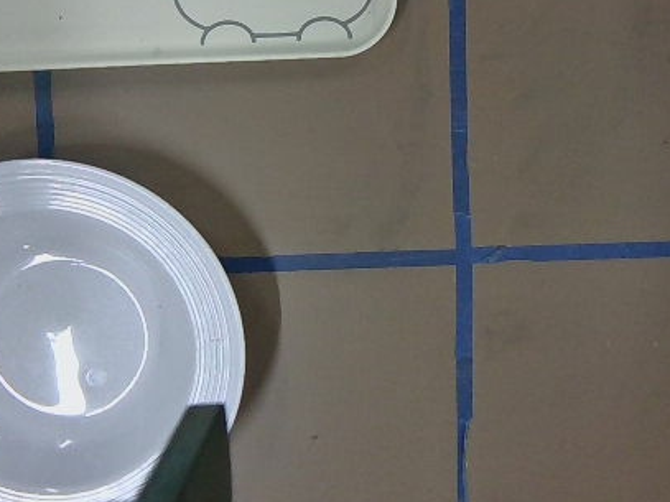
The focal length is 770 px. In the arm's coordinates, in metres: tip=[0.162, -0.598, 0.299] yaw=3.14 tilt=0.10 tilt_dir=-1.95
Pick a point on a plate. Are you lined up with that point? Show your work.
Plate: pixel (55, 313)
Where the gripper would land: (404, 227)
Offset right in the picture ~ -0.208 m
Offset up in the picture ~ -0.045 m
Picture right, in the arm's axes = (cos(yaw), sin(yaw)) = (cos(3.14), sin(3.14)) = (-1.000, 0.002)
Picture up, in the arm's axes = (-sin(yaw), cos(yaw)) = (-0.002, -1.000)
Move = offset right * picture right + offset up * picture up = -0.208 * (-1.000, 0.002) + (-0.045) * (-0.002, -1.000) = (0.208, 0.045) m
New position = tip + move = (0.162, -0.598) + (0.208, 0.045) = (0.370, -0.553) m
Length of the move = sqrt(0.208**2 + 0.045**2) = 0.213 m
Lined up (within 0.02 m)? 0.213 >= 0.02, so no
